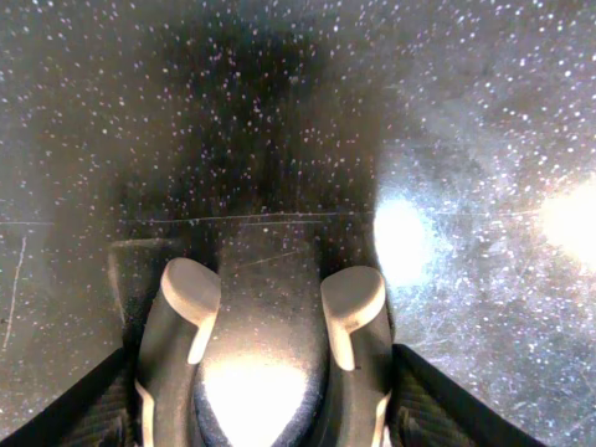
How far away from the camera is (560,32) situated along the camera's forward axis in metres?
0.082

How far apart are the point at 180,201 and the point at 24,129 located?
3.3 cm

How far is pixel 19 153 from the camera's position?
0.073 m

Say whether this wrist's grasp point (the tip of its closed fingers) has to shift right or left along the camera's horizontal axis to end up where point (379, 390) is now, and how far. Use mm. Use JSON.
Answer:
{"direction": "right", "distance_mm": 27}

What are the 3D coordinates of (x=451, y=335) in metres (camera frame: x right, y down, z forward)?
(0.037, 0.028, 0.103)

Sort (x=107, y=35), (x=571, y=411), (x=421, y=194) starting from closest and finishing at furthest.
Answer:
1. (x=107, y=35)
2. (x=421, y=194)
3. (x=571, y=411)

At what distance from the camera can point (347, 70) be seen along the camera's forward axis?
3.05 inches

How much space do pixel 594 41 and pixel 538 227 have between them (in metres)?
0.038

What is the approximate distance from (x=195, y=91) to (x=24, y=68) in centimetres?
3.1

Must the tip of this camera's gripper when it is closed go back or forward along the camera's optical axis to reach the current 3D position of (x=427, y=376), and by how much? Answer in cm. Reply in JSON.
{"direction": "back", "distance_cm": 2.0}

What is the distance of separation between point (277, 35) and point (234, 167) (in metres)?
0.026

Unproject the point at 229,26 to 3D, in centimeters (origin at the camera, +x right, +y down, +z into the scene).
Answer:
(-1.2, -3.5, 7.1)

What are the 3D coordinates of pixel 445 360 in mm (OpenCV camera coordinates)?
(37, 35, 106)

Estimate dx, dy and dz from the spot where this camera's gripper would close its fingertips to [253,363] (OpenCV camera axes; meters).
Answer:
(0.000, -0.002, 0.002)

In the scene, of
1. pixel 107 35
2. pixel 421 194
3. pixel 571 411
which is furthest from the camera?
pixel 571 411

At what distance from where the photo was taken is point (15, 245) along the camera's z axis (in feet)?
0.258

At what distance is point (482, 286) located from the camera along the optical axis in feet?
0.326

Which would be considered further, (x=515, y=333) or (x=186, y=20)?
(x=515, y=333)

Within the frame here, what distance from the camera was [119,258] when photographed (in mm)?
83

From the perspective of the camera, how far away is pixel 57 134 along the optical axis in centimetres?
7.3

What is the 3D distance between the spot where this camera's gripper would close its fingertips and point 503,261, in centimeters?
6.4

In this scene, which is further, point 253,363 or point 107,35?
point 253,363

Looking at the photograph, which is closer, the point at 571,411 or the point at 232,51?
the point at 232,51

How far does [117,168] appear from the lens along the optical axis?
3.02 inches

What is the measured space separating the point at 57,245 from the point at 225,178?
0.039m

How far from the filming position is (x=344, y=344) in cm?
7.8
